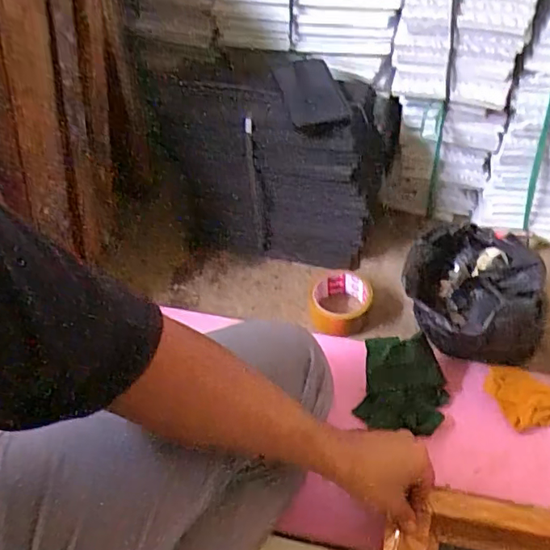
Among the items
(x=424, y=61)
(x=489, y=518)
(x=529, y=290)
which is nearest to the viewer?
(x=489, y=518)

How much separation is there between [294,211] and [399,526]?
49.0cm

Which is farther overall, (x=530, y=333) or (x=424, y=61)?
(x=424, y=61)

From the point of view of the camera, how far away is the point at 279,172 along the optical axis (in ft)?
2.622

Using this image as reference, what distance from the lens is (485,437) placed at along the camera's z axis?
62.2 cm

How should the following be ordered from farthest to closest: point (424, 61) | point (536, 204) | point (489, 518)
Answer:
point (536, 204) → point (424, 61) → point (489, 518)

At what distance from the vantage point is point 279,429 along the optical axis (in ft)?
1.574

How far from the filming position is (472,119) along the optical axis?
75.8 centimetres

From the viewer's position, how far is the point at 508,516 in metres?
0.532

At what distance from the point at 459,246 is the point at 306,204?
9.88 inches

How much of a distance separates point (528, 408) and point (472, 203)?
0.369 metres

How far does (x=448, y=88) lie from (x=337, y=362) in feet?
1.307

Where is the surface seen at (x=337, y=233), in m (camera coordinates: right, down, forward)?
(0.100, -0.064, 0.854)

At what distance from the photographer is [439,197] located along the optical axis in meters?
0.888

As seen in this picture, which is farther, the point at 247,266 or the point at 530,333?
the point at 247,266

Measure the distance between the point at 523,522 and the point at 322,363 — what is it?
11.08 inches

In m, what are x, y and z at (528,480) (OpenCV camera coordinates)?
(0.306, 0.248, 0.596)

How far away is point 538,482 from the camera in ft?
1.953

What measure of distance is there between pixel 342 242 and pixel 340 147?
0.175 metres

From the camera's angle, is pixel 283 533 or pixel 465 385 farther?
pixel 465 385

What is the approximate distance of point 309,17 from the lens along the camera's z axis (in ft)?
2.660

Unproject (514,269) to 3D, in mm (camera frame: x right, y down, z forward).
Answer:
(287, -7, 619)

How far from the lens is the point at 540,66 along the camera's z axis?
2.209 feet
